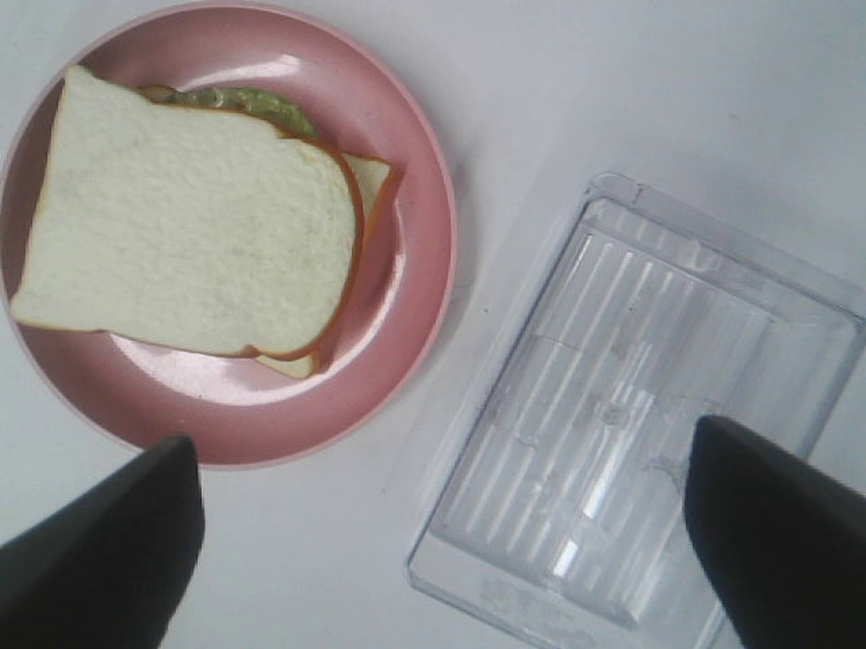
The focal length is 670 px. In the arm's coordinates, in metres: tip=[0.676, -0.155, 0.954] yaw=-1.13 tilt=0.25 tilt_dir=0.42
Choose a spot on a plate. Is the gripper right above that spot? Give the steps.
Plate: at (407, 340)
Going straight down, the gripper lands at: (422, 322)
Error right in the image ≈ -0.007 m
Error up in the image ≈ -0.009 m
Image right, in the arm's axes = (cos(yaw), sin(yaw)) = (cos(-1.13), sin(-1.13)) = (0.427, -0.904)
Image up, in the arm's axes = (-sin(yaw), cos(yaw)) = (0.904, 0.427)
Move = error right * image right + error up * image up = -0.007 * (0.427, -0.904) + (-0.009) * (0.904, 0.427) = (-0.011, 0.002) m
Target = tip + move = (0.676, -0.155) + (-0.011, 0.002) = (0.665, -0.153) m
Length of the move = sqrt((-0.011)^2 + 0.002^2) = 0.011 m
Lined up (within 0.02 m)? 0.011 < 0.02, so yes
